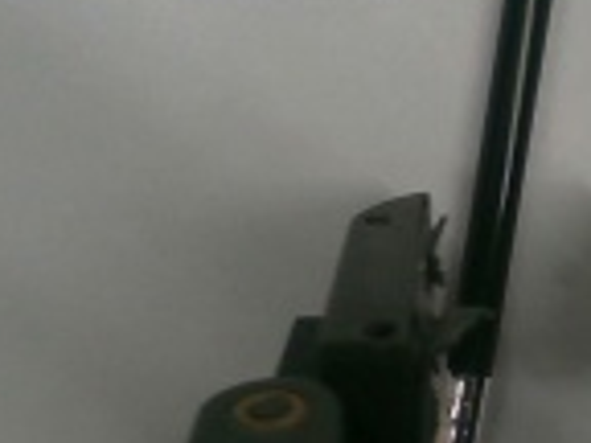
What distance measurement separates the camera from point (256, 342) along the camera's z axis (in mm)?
117

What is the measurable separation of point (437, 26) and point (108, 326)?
0.057 meters

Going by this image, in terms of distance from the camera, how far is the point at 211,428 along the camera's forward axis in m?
0.068

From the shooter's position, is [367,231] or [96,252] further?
[96,252]

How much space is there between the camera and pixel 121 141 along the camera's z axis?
118 millimetres

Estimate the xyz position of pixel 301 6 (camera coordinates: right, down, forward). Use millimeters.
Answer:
(1, -27, 112)

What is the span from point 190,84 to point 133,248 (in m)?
0.022

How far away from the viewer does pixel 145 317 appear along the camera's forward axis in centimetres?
11.9

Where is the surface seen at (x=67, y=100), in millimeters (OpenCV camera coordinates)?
(-28, -15, 119)

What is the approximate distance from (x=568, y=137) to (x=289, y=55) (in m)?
0.036

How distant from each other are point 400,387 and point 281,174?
1.93 inches

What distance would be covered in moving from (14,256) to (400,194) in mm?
50

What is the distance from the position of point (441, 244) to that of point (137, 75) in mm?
44

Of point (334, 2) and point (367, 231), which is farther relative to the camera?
point (334, 2)

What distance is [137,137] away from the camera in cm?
11.7

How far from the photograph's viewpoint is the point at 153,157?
0.385 ft

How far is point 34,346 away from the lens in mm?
122

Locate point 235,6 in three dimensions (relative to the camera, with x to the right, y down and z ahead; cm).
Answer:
(-0.7, -2.7, 11.4)

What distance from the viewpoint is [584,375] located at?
0.110 metres

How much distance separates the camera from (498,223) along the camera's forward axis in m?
0.109
